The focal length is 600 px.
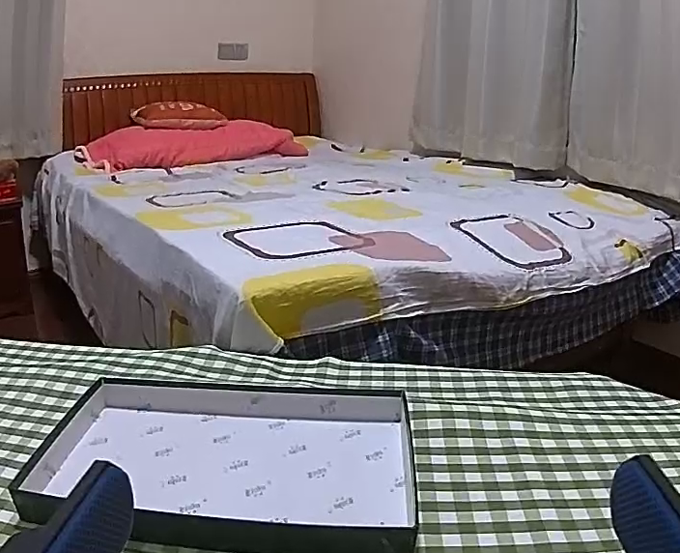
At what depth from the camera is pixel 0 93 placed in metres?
2.146

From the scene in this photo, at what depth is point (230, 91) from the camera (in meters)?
2.828

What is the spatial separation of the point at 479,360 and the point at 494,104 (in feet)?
4.161

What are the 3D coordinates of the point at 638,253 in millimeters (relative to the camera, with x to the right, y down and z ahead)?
(730, -62, 1321)

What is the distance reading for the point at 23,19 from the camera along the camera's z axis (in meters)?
2.098

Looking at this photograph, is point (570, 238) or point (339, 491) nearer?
point (339, 491)

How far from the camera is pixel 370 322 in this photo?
88.0cm

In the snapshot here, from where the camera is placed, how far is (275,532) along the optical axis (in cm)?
38.7

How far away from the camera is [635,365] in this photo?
171.5 cm

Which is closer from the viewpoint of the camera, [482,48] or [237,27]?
[482,48]

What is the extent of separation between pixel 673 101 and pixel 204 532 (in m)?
1.642

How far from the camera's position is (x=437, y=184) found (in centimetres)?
176.8

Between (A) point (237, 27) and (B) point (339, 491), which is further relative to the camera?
(A) point (237, 27)

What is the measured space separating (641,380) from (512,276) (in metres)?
0.906

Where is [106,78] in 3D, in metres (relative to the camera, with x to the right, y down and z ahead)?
(-1.076, -0.914, 2.476)

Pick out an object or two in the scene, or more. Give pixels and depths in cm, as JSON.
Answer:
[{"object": "dark shallow box", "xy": [231, 534], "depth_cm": 39.1}]

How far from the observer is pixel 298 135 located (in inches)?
120.98

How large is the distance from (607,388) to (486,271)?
0.394 metres
